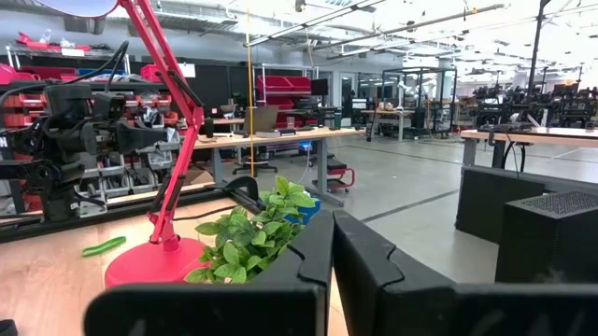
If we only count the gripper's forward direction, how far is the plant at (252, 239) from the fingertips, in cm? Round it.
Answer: 15 cm
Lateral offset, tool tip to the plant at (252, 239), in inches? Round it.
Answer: 2 in left
